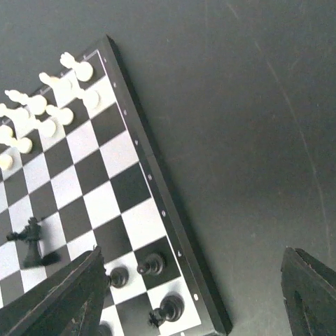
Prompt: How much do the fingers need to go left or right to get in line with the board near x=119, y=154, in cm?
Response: 6.1 cm left

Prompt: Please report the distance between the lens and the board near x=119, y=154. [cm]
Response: 23.5 cm

